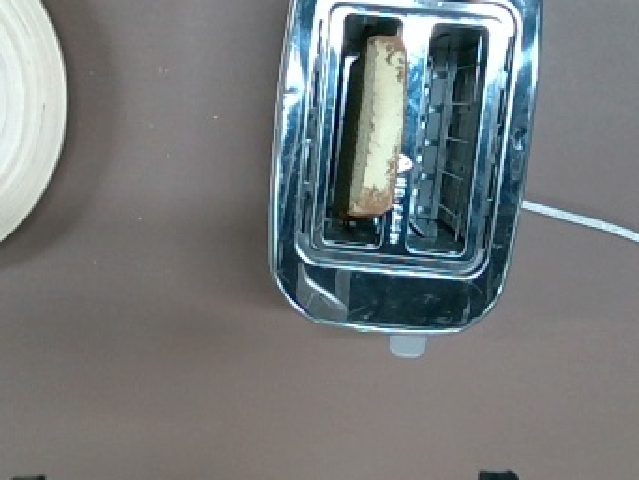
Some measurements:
### Which one is deeper in the image, point column 326, row 27 or point column 205, row 190?
point column 205, row 190

### Please tell me the depth of point column 523, row 347 as seen from the camera. Measure in inches. Just the number.
25.5

### Based on this photo, what's the distance between point column 205, row 190 and point column 495, row 90? Measure in inches. Just the number.
11.0

